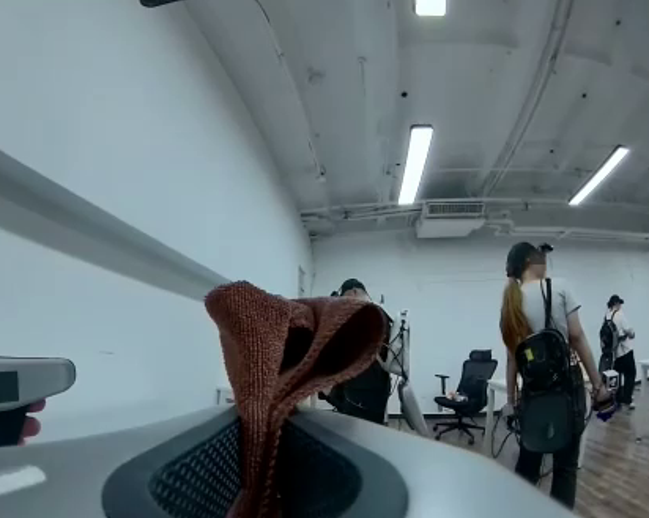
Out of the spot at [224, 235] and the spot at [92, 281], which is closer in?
The spot at [92, 281]
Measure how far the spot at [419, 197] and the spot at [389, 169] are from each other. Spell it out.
Seventy-four centimetres
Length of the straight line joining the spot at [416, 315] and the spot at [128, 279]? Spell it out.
Three hundred forty-eight centimetres
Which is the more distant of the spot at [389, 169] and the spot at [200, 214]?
The spot at [389, 169]
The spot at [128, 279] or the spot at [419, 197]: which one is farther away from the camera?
The spot at [419, 197]
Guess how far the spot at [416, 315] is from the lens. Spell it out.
Three hundred forty-one centimetres
